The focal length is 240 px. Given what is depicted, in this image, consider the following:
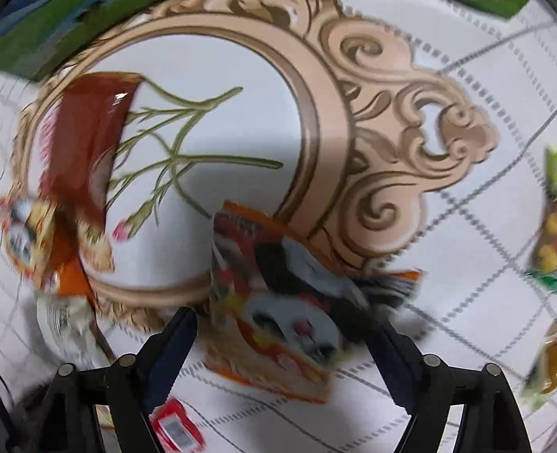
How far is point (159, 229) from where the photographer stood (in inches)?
3.62

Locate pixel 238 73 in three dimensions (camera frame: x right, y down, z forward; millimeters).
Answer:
(-14, -56, 74)

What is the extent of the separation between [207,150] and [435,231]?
9.0 cm

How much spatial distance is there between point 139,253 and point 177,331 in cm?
4.1

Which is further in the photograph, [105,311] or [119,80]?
[105,311]

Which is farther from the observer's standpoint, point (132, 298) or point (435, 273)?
point (132, 298)

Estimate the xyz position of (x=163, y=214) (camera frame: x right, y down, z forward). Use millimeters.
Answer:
(-46, -6, 90)

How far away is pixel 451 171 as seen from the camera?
0.07 metres

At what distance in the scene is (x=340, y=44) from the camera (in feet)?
0.22

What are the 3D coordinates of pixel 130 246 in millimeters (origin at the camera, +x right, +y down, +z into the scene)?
(-69, 8, 97)

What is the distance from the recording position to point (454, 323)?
0.09 meters

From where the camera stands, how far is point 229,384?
0.11 metres

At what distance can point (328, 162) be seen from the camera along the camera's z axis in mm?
77

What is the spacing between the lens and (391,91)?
68mm

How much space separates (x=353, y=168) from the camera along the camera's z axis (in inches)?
2.98

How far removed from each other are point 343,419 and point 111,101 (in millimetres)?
212

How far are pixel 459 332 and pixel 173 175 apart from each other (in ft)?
0.49

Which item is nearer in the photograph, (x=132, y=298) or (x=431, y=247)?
(x=431, y=247)

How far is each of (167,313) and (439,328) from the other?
132mm

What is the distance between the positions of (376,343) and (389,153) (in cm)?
7.0

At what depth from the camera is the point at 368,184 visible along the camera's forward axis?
0.250 ft
